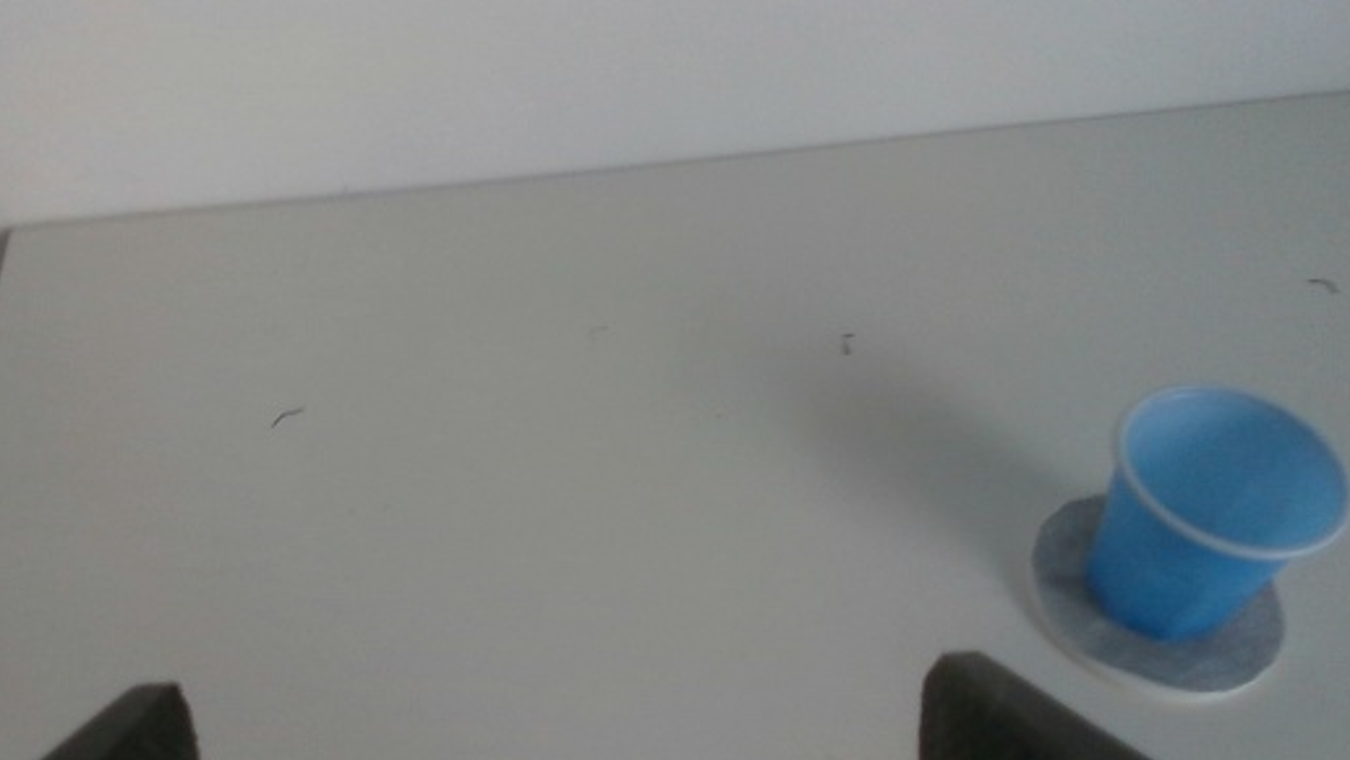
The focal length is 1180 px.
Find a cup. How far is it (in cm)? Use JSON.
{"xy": [1212, 507], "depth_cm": 40.4}
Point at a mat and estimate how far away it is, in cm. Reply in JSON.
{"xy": [1082, 622], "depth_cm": 43.1}
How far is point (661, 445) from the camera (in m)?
0.500
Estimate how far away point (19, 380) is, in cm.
54.7
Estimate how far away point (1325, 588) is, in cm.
44.0
